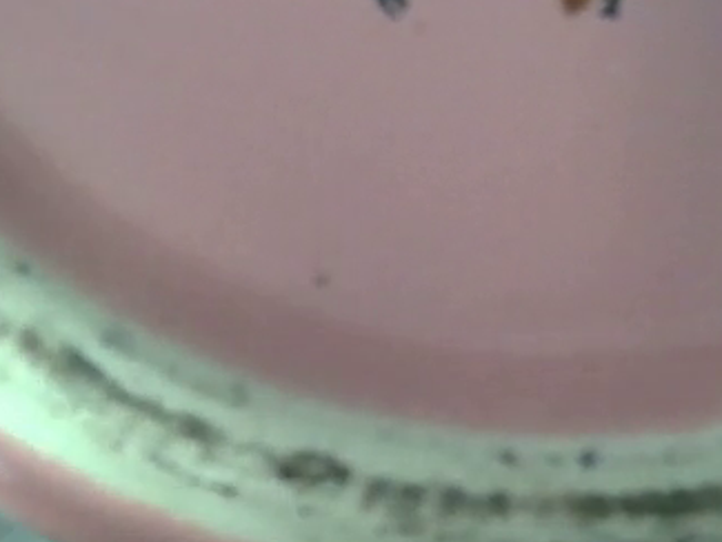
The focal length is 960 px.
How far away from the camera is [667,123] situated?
6.2 cm

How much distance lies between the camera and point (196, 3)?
63 millimetres

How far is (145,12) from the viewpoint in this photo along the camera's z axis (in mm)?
63

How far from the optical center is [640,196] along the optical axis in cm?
6.2

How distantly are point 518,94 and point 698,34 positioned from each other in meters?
0.012

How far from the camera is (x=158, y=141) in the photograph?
0.063 metres

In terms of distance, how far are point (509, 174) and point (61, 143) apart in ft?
0.093

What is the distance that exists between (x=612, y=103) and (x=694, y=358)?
0.017 m

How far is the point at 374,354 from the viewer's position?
6.1cm

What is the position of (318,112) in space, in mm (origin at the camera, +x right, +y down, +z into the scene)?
(-3, -10, 63)

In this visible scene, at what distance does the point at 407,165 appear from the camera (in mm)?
63

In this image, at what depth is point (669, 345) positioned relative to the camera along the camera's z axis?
0.201 feet

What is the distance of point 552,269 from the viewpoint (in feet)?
0.203

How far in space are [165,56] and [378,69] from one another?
0.014 meters

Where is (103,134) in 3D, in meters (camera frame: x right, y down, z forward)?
(-0.016, -0.008, 0.063)

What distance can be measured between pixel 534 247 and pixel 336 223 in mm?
13

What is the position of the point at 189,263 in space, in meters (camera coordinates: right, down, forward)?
(-0.011, 0.000, 0.061)

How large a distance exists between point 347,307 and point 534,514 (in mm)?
17
